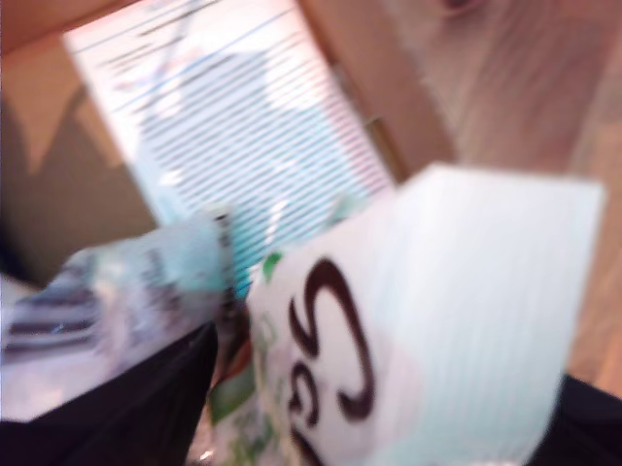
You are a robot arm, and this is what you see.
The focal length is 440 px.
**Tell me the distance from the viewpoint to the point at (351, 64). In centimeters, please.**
The point at (351, 64) sits about 17.0 cm away.

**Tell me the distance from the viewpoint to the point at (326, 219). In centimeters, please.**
The point at (326, 219) sits about 16.8 cm away.

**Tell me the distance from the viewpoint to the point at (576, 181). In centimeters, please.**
The point at (576, 181) sits about 17.7 cm away.

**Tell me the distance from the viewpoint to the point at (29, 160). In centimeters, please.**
The point at (29, 160) sits about 16.0 cm away.

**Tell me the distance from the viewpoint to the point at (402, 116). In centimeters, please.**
The point at (402, 116) sits about 17.2 cm away.

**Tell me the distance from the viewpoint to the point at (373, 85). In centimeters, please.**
The point at (373, 85) sits about 17.1 cm away.

